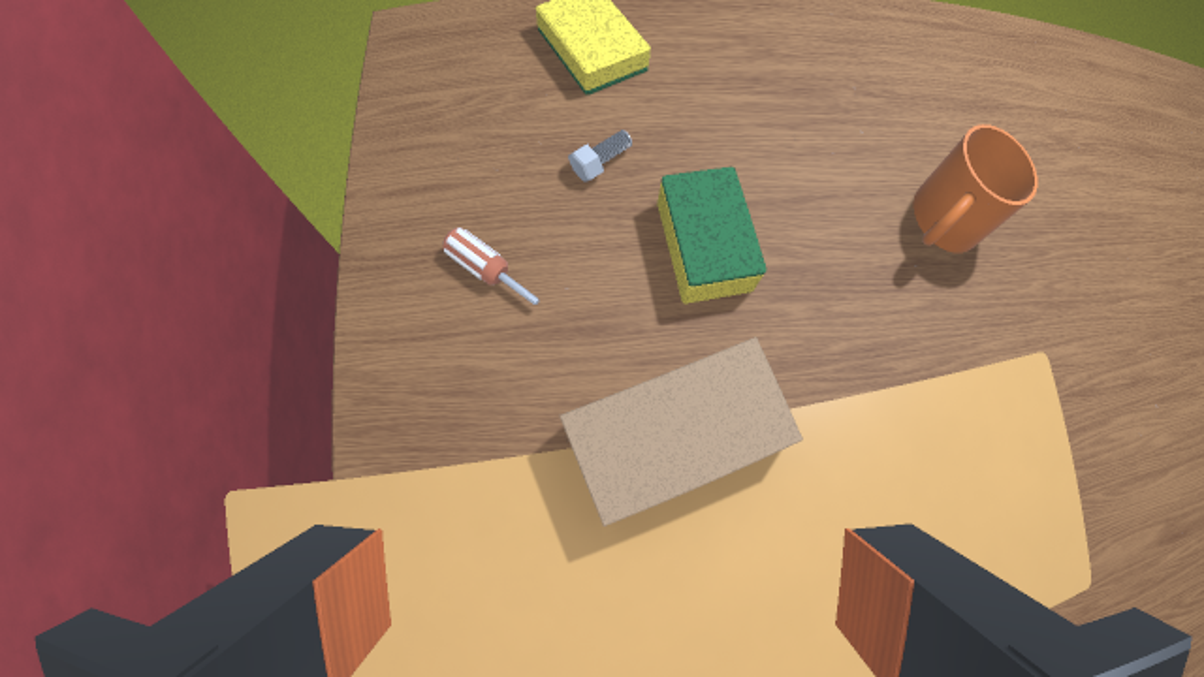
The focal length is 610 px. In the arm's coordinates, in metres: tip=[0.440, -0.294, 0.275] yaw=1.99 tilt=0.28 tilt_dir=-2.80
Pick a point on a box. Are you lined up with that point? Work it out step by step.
Box: pixel (680, 431)
Spot straight below the gripper: (603, 534)
Error right in the picture ~ 0.046 m
Error up in the picture ~ 0.065 m
Picture right, in the arm's axes = (cos(yaw), sin(yaw)) = (cos(1.99), sin(1.99)) = (-0.407, 0.913)
Picture up, in the arm's axes = (-sin(yaw), cos(yaw)) = (-0.913, -0.407)
Move = error right * picture right + error up * picture up = 0.046 * (-0.407, 0.913) + 0.065 * (-0.913, -0.407) = (-0.078, 0.016) m
Target = tip + move = (0.440, -0.294) + (-0.078, 0.016) = (0.362, -0.278) m
Distance to move = sqrt((-0.078)**2 + 0.016**2) = 0.080 m
Lined up (within 0.02 m)? 0.080 >= 0.02, so no
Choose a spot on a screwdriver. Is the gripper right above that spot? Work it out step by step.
Screwdriver: pixel (480, 260)
Spot straight below the gripper: (603, 534)
Error right in the picture ~ -0.088 m
Error up in the picture ~ 0.188 m
Picture right, in the arm's axes = (cos(yaw), sin(yaw)) = (cos(1.99), sin(1.99)) = (-0.407, 0.913)
Picture up, in the arm's axes = (-sin(yaw), cos(yaw)) = (-0.913, -0.407)
Move = error right * picture right + error up * picture up = -0.088 * (-0.407, 0.913) + 0.188 * (-0.913, -0.407) = (-0.136, -0.157) m
Target = tip + move = (0.440, -0.294) + (-0.136, -0.157) = (0.304, -0.451) m
Distance to move = sqrt((-0.136)**2 + (-0.157)**2) = 0.208 m
Lined up (within 0.02 m)? 0.208 >= 0.02, so no
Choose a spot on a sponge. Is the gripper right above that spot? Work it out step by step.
Sponge: pixel (710, 234)
Spot straight below the gripper: (603, 534)
Error right in the picture ~ 0.073 m
Error up in the picture ~ 0.201 m
Picture right, in the arm's axes = (cos(yaw), sin(yaw)) = (cos(1.99), sin(1.99)) = (-0.407, 0.913)
Picture up, in the arm's axes = (-sin(yaw), cos(yaw)) = (-0.913, -0.407)
Move = error right * picture right + error up * picture up = 0.073 * (-0.407, 0.913) + 0.201 * (-0.913, -0.407) = (-0.213, -0.015) m
Target = tip + move = (0.440, -0.294) + (-0.213, -0.015) = (0.227, -0.309) m
Distance to move = sqrt((-0.213)**2 + (-0.015)**2) = 0.214 m
Lined up (within 0.02 m)? 0.214 >= 0.02, so no
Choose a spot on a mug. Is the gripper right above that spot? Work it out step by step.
Mug: pixel (962, 185)
Spot straight below the gripper: (603, 534)
Error right in the picture ~ 0.267 m
Error up in the picture ~ 0.236 m
Picture right, in the arm's axes = (cos(yaw), sin(yaw)) = (cos(1.99), sin(1.99)) = (-0.407, 0.913)
Picture up, in the arm's axes = (-sin(yaw), cos(yaw)) = (-0.913, -0.407)
Move = error right * picture right + error up * picture up = 0.267 * (-0.407, 0.913) + 0.236 * (-0.913, -0.407) = (-0.324, 0.148) m
Target = tip + move = (0.440, -0.294) + (-0.324, 0.148) = (0.116, -0.146) m
Distance to move = sqrt((-0.324)**2 + 0.148**2) = 0.356 m
Lined up (within 0.02 m)? 0.356 >= 0.02, so no
